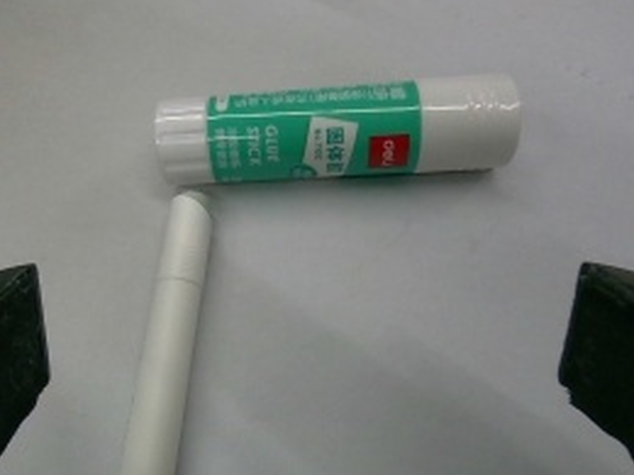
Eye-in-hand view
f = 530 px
### How long is the glue stick at pixel (423, 125) (mm)?
96 millimeters

### Could you tell me the width of the glue stick at pixel (423, 125) (mm)?
24 millimeters

